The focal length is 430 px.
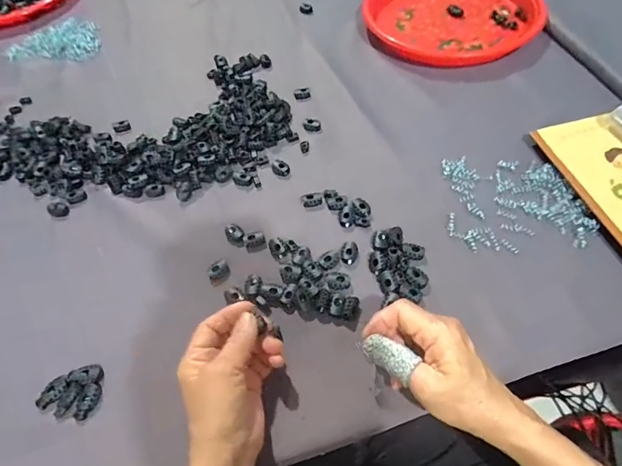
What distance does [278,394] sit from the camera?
0.358 m

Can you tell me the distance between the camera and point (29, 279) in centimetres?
44.9

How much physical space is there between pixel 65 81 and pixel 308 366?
0.577 meters

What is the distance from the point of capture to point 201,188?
494 millimetres

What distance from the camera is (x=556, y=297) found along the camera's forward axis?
1.314 feet

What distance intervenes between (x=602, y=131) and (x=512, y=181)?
0.128m

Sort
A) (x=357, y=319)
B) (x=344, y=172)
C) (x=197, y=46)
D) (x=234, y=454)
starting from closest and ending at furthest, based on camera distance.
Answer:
(x=234, y=454) < (x=357, y=319) < (x=344, y=172) < (x=197, y=46)

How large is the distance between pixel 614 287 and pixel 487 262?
0.372ft

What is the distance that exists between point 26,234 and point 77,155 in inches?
4.39

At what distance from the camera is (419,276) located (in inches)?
15.93

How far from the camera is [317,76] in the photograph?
0.605 m

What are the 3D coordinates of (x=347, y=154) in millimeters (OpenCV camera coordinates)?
(43, -93, 504)

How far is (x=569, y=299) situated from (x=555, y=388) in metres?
0.364

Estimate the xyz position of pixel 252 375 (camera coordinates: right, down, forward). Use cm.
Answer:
(-4.9, 11.8, 35.2)

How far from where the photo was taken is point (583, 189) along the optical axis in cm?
44.1

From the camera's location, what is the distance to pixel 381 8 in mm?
654

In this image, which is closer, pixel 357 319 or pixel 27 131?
pixel 357 319

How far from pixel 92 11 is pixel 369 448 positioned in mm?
806

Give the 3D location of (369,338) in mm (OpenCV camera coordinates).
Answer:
(46, 82, 330)

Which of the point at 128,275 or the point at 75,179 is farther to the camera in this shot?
the point at 75,179

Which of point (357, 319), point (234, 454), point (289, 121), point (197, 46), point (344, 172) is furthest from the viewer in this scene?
point (197, 46)

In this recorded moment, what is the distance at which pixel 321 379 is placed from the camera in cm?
36.5
